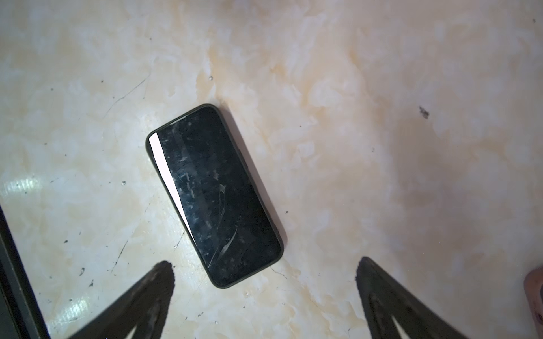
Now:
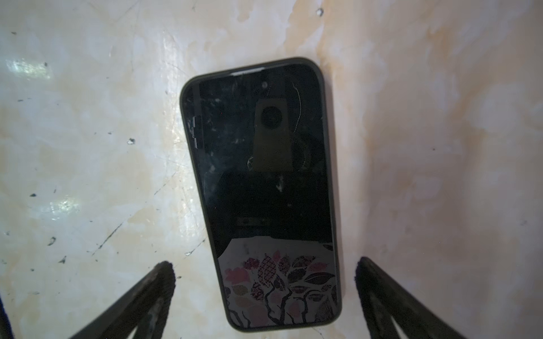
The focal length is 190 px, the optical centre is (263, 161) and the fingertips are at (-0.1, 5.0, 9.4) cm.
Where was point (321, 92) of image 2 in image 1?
[221, 117]
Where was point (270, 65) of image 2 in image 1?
[189, 113]
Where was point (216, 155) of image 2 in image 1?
[174, 171]
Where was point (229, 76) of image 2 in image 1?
[169, 125]
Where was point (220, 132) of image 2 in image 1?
[172, 157]
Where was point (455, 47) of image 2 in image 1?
[287, 71]
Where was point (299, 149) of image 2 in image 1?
[219, 151]
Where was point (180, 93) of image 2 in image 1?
[145, 144]
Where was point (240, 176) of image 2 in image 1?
[191, 178]
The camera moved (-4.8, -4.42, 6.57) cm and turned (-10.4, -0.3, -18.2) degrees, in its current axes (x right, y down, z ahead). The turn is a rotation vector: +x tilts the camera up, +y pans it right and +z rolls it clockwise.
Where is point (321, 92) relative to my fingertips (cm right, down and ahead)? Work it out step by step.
Same point in image 1: (221, 117)
Lens distortion: small
With the camera's turn undone = (221, 117) rotated by (10.4, 0.3, 18.2) degrees = (242, 67)
Disparity in x = 242 - 321 = -79 px
Pixels from centre = 242 - 263 = -21 px
Depth = (focal length * move right - pixels from centre * move ahead) / disparity = (190 * (-4.8) - (-21) * 6.57) / (-79) = (-912 - (-137.97)) / (-79) = -774.03 / (-79) = 9.8 cm
Right of the camera: about 3.0 cm
Down from the camera: about -3.3 cm
Offset = (right, down, depth) - fingertips = (3.0, -3.3, 9.8) - (-0.1, 5.0, 9.4) = (3.1, -8.3, 0.4) cm
Between the fingers? no
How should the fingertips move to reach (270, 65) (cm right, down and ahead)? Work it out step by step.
Same point in image 1: (189, 113)
Lens distortion: small
With the camera's turn undone = (189, 113) rotated by (10.4, 0.3, 18.2) degrees = (210, 52)
Disparity in x = 210 - 270 = -60 px
Pixels from centre = 210 - 263 = -53 px
Depth = (focal length * move right - pixels from centre * move ahead) / disparity = (190 * (-4.8) - (-53) * 6.57) / (-60) = (-912 - (-348.21)) / (-60) = -563.79 / (-60) = 9.4 cm
Right of the camera: about 0.3 cm
Down from the camera: about -4.4 cm
Offset = (right, down, depth) - fingertips = (0.3, -4.4, 9.4) - (-0.1, 5.0, 9.4) = (0.4, -9.4, 0.0) cm
Between the fingers? no
